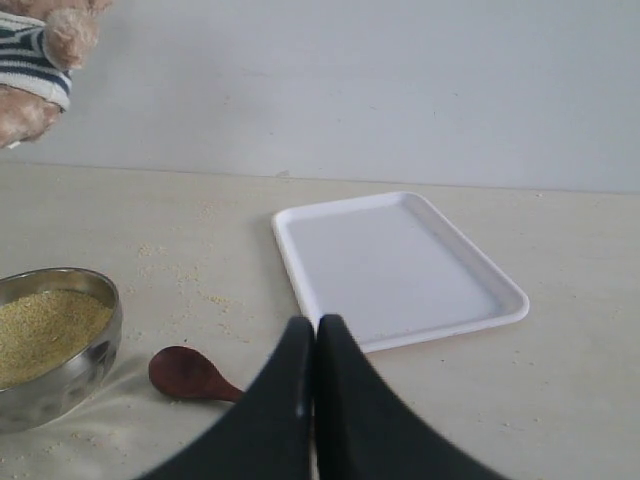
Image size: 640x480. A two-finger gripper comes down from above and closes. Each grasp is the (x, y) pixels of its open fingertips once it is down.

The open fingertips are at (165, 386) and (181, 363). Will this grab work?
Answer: No

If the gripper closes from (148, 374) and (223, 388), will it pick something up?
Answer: No

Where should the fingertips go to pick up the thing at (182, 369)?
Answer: [[142, 399], [224, 364]]

